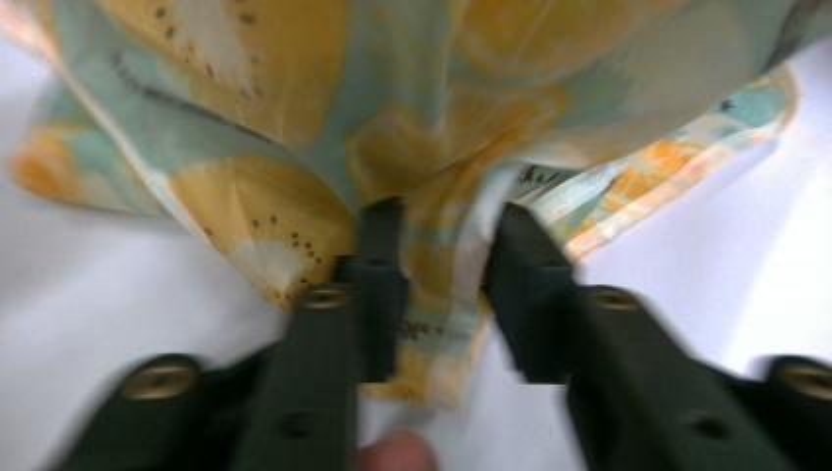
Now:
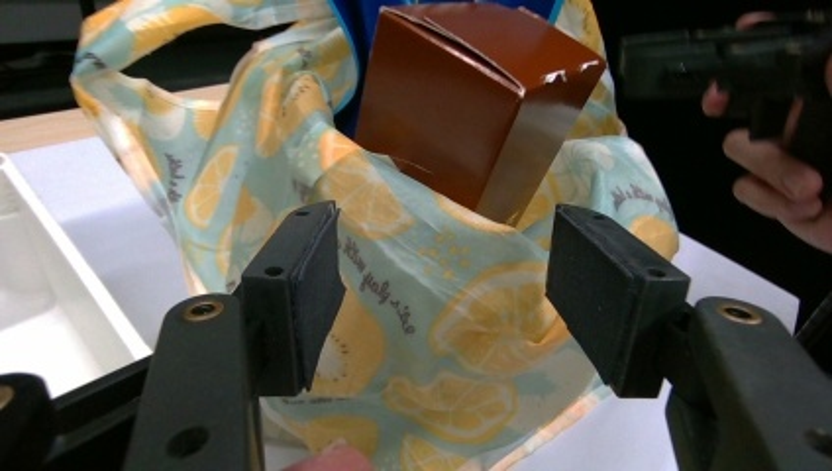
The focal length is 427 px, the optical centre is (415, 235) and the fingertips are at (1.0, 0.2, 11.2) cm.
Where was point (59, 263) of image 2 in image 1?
out of view
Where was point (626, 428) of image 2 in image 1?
[741, 212]
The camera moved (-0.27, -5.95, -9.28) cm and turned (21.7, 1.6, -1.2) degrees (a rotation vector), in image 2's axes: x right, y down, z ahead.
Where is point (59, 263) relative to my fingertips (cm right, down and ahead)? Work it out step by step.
In image 1: out of view, so can't triangulate
Depth ~ 18.1 cm
Right of the camera ~ -15.3 cm
Down from the camera ~ 1.2 cm
From the fingertips = (right, down, depth) - fingertips = (-15.3, 1.2, 18.1) - (1.0, 0.2, 11.2) = (-16.3, 1.0, 6.9) cm
Would closing now pinch that exact spot? no
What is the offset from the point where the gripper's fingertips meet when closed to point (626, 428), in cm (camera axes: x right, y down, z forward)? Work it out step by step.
In image 1: (741, 212)
Lens distortion: small
Without the rotation = (741, 212) rotated by (-21.7, -1.6, 1.2) degrees = (739, 385)
Parallax in x = 739 - 626 = 113 px
Pixels from centre = 739 - 415 = 324 px
Depth = (focal length * move right - pixels from centre * move ahead) / parallax = (427 * (-0.27) - 324 * (-9.28)) / 113 = (-115.29 - (-3006.72)) / 113 = 2891.43 / 113 = 25.6 cm
Right of the camera = (x - centre x) * depth / focal length = (626 - 415) * 25.6 / 427 = 12.7 cm
Down from the camera = (y - centre y) * depth / focal length = (428 - 235) * 25.6 / 427 = 11.6 cm
From the fingertips = (right, down, depth) - fingertips = (12.7, 11.6, 25.6) - (1.0, 0.2, 11.2) = (11.7, 11.4, 14.4) cm
Would closing now pinch that exact spot? no
